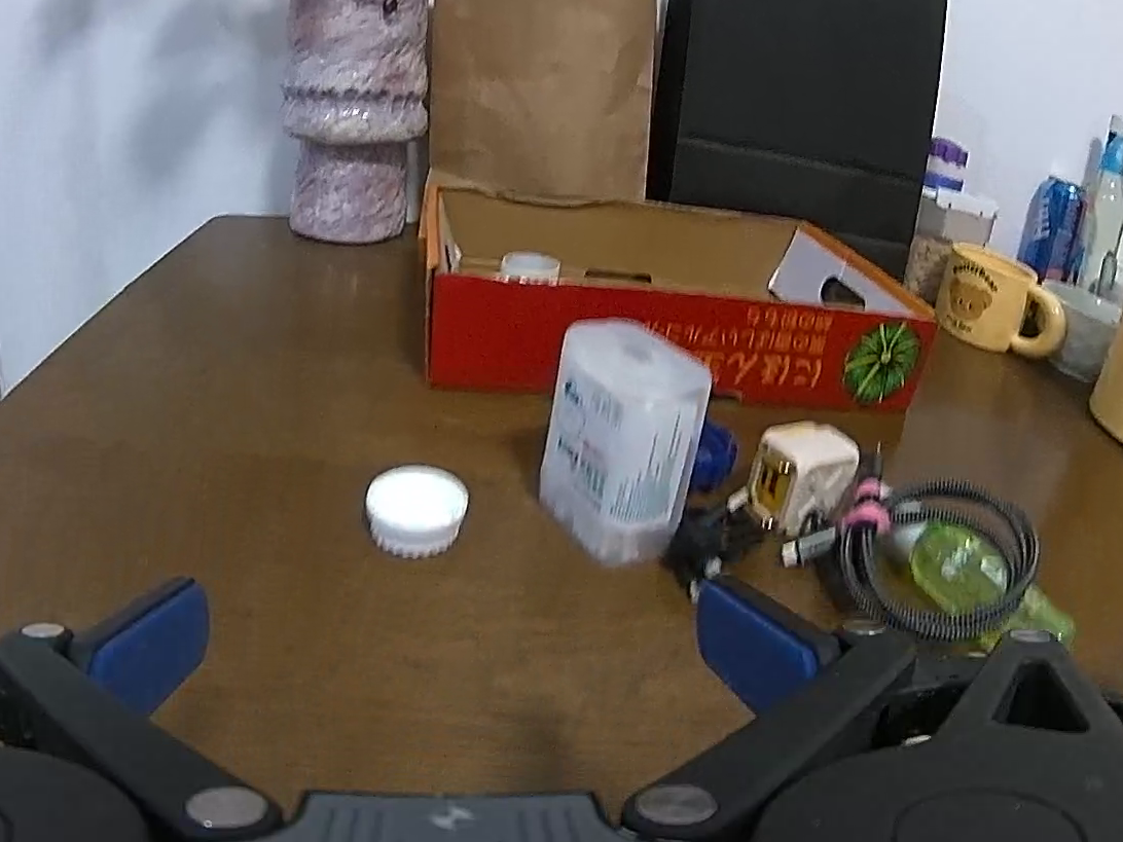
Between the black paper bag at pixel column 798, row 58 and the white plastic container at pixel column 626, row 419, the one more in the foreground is the white plastic container.
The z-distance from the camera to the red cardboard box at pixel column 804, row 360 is 0.432 m.
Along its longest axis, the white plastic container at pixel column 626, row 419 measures 0.099 m.
